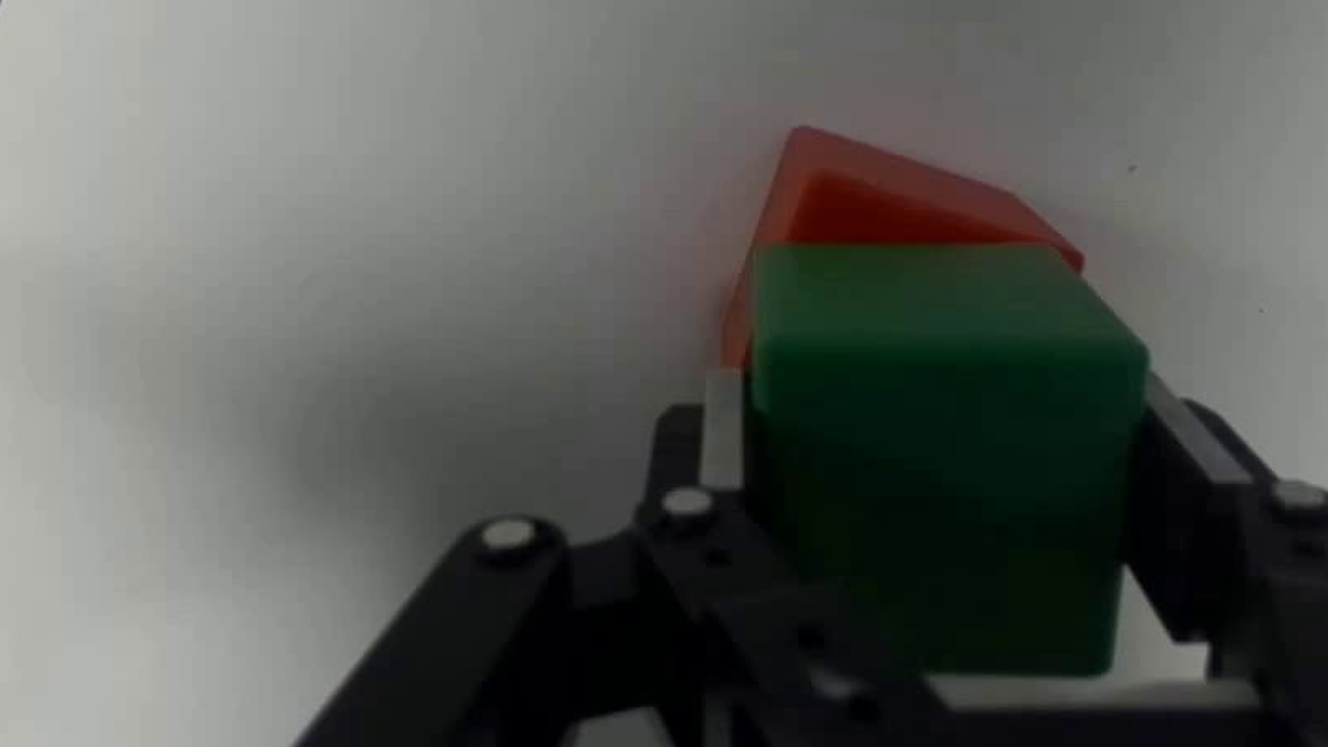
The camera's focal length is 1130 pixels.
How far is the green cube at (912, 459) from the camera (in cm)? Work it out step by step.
Physical span ≈ 4.8 cm
Edges: (764, 459), (1128, 459)
Apparent span = 1128 - 764 = 364 px
Distance from the camera = focal length * physical span / apparent span = 1130 * 4.8 / 364 = 14.9 cm
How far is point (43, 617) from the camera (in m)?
0.273
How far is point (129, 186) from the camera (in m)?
0.239
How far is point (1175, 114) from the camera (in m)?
0.230
